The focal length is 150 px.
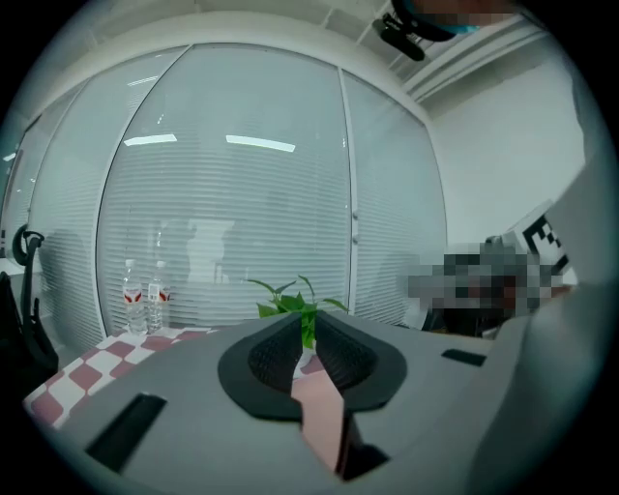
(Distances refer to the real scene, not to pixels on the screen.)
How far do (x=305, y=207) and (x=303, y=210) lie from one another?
0.015 metres

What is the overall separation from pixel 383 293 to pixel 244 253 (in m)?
0.684

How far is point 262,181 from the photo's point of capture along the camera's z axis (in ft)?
1.631

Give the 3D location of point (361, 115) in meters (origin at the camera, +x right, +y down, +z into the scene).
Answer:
(0.326, -0.794, 0.691)

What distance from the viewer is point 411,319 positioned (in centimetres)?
79.9

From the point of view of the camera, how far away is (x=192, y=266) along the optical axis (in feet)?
1.349

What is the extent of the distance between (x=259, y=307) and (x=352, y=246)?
0.438m

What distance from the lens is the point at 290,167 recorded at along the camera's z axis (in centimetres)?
53.2

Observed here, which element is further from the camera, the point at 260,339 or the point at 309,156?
the point at 309,156

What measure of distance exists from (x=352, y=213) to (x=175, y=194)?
2.261 feet

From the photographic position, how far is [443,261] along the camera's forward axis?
983mm

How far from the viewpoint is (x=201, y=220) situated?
42.5 centimetres

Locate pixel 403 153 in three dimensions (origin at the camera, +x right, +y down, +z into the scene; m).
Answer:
(0.677, -0.646, 0.822)

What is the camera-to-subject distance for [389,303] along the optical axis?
70.4 cm

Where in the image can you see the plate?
(324, 406)

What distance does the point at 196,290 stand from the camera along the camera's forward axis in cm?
41.1

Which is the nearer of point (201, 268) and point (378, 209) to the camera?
point (201, 268)

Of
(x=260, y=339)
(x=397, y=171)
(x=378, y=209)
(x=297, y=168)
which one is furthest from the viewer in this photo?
(x=397, y=171)
